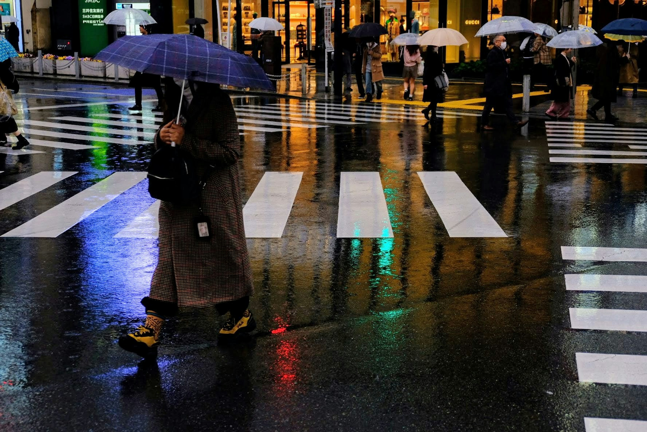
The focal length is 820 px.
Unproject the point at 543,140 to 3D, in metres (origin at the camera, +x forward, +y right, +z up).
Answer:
(15.44, 4.14, 1.41)

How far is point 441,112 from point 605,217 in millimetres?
11984

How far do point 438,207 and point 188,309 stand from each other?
4.27m

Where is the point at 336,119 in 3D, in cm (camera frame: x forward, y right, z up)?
(1909, 30, 224)

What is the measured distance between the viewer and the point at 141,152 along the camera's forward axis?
1398 centimetres

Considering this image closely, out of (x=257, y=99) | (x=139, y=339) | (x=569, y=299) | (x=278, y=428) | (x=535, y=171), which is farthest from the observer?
(x=257, y=99)

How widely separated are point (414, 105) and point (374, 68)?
5.70 feet

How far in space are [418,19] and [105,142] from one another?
20.6 meters

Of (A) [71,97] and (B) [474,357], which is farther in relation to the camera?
(A) [71,97]

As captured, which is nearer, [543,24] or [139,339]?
[139,339]

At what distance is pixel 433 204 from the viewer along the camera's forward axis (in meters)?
9.69

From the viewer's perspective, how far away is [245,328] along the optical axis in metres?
5.38

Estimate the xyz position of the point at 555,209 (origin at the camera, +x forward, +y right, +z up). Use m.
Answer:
(9.40, 2.66, 0.07)

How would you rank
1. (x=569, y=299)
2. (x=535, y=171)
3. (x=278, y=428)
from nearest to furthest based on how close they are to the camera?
(x=278, y=428)
(x=569, y=299)
(x=535, y=171)

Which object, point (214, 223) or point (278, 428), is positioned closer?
point (278, 428)

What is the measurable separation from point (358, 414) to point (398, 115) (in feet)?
53.5

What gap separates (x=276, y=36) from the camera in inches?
1141

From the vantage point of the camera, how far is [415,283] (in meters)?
6.66

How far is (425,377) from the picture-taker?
4.75 m

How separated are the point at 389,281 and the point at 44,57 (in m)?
30.7

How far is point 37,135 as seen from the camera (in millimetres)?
16281

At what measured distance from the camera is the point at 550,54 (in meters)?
28.1

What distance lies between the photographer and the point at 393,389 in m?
4.58
